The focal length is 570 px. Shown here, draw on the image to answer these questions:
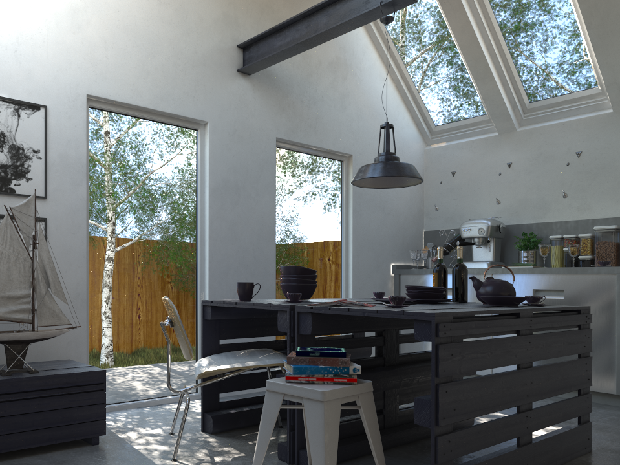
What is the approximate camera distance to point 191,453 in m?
2.83

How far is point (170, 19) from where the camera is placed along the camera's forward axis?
4182 millimetres

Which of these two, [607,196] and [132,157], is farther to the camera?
[607,196]

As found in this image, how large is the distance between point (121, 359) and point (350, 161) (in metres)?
2.92

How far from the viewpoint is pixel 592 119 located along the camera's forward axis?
5.26 metres

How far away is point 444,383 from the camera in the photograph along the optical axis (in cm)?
223

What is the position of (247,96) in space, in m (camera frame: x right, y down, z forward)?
(-0.50, -1.09, 4.66)

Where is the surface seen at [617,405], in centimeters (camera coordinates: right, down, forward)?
(230, 132, 448)

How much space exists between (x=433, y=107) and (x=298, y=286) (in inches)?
140

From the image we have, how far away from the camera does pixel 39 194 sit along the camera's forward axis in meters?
3.38

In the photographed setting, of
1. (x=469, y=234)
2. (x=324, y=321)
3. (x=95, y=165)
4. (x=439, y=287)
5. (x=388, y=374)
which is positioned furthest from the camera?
(x=469, y=234)

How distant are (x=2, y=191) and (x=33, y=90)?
67cm

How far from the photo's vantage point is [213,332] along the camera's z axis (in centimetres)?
334

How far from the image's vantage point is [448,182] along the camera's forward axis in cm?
618

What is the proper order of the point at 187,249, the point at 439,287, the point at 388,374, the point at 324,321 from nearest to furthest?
the point at 324,321 → the point at 388,374 → the point at 439,287 → the point at 187,249

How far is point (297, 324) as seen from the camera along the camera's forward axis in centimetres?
274

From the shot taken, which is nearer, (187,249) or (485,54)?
(187,249)

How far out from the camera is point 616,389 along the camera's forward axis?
4405 mm

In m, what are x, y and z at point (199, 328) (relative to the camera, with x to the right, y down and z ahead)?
(-0.85, 0.74, 4.24)

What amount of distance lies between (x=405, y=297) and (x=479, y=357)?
0.41 m

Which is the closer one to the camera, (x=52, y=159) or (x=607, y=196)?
(x=52, y=159)

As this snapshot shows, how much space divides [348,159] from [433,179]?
119cm

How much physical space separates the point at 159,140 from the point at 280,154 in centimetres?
119
